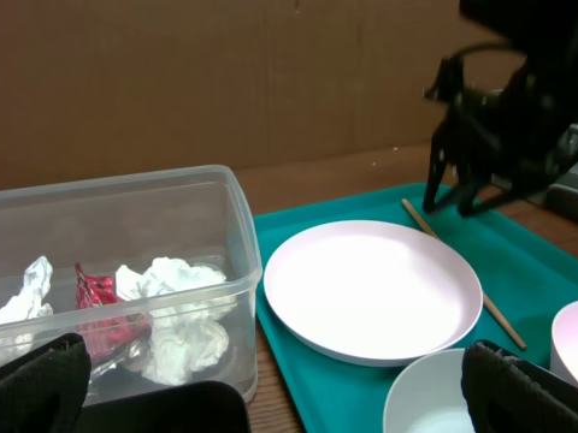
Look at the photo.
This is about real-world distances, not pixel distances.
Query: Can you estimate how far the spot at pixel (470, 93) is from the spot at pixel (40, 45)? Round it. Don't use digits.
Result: forty-nine centimetres
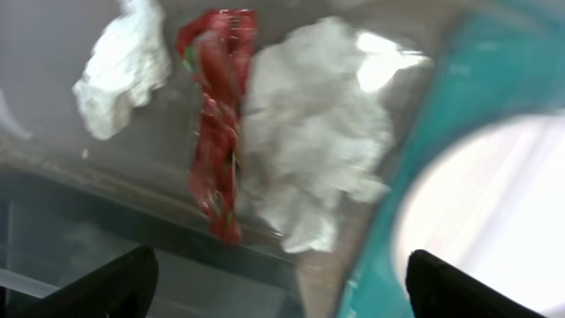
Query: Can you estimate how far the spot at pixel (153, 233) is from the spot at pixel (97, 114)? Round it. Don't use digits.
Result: eleven centimetres
